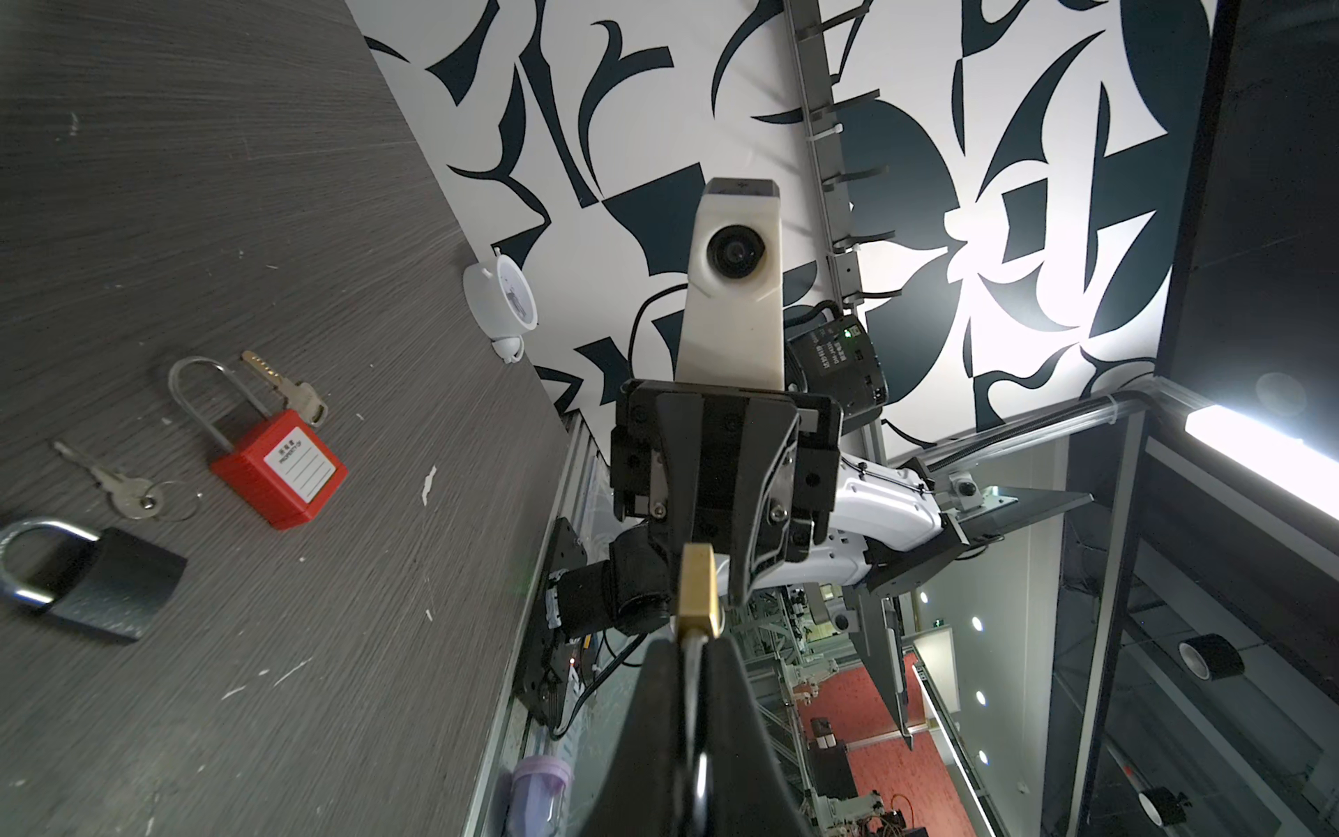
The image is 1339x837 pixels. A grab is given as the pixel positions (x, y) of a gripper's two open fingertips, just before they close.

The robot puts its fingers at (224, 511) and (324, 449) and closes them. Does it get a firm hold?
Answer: Yes

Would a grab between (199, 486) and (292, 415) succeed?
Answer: Yes

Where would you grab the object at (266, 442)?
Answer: [[229, 413], [308, 531]]

